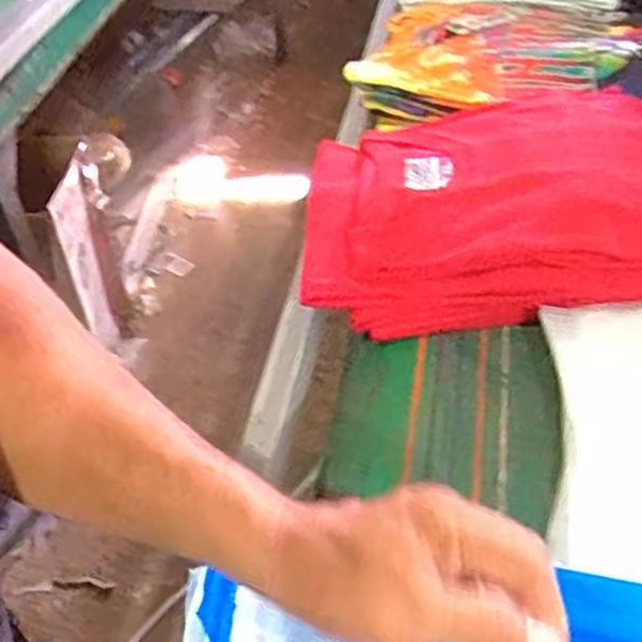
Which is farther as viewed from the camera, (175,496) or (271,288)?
(271,288)

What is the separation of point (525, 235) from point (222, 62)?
2.445 meters

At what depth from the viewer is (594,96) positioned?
0.687 m

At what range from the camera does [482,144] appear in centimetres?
66.1

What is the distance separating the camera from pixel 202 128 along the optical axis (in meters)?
2.353

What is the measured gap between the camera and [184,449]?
0.356 m

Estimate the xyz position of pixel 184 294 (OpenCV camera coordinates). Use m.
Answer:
(-0.359, -0.070, 1.930)

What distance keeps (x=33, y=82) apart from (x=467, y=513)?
41.14 inches

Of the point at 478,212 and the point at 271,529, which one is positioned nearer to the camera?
the point at 271,529

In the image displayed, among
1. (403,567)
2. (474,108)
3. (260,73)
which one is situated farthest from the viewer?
(260,73)

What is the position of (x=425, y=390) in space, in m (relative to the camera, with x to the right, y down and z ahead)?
(0.078, 0.052, 0.571)

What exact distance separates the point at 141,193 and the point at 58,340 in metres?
1.977

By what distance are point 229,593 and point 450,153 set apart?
0.426m

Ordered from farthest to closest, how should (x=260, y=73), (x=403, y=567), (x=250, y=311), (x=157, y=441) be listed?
(x=260, y=73)
(x=250, y=311)
(x=157, y=441)
(x=403, y=567)

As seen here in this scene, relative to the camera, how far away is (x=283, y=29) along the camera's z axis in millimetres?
2636

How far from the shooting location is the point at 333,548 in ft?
1.077

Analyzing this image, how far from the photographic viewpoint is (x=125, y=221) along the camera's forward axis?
206.7 centimetres

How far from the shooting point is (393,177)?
2.102 ft

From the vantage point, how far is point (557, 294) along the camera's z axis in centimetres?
58.4

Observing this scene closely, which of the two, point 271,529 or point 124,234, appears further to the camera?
point 124,234

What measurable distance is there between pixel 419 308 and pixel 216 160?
1.771m

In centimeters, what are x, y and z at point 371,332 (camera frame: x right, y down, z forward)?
(3.9, 0.9, 60.0)

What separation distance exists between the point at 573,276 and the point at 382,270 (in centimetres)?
14.2
